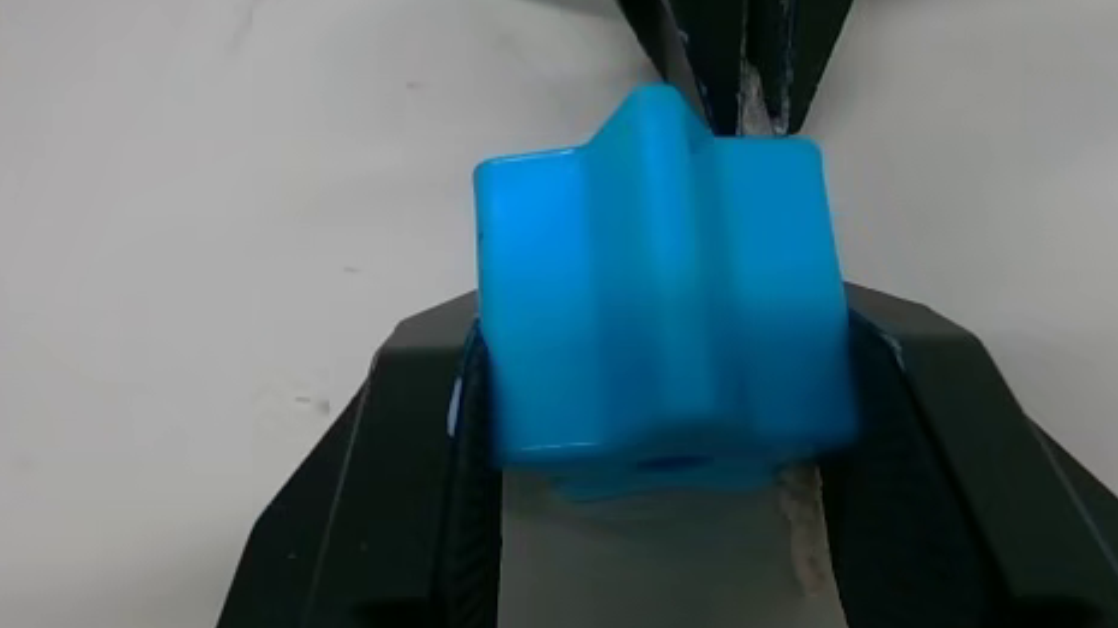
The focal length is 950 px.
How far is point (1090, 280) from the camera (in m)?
0.098
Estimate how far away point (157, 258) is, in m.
0.107
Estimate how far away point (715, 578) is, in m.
0.087
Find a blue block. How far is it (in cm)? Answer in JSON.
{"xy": [657, 309], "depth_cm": 7.0}
